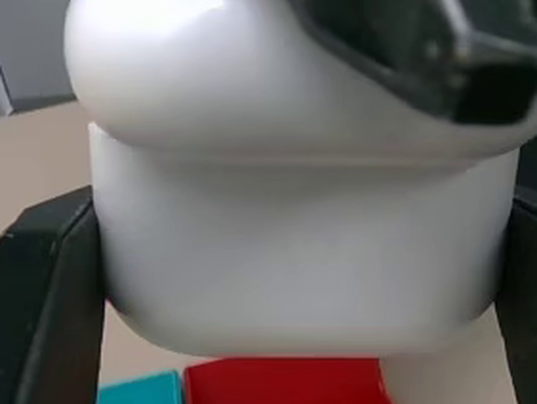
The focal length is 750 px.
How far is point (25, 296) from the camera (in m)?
0.070
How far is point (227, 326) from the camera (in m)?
0.087
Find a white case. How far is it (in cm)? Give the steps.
Pixel: (299, 229)
Edges: (85, 111), (499, 247)
Span in the image = √((499 − 85)² + (247 − 111)²) = 436 px
Actual span ≈ 4.9 cm
Distance = focal length × actual span ÷ span in the image = 750 × 4.9 ÷ 436 = 8.4 cm
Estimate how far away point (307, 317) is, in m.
0.085
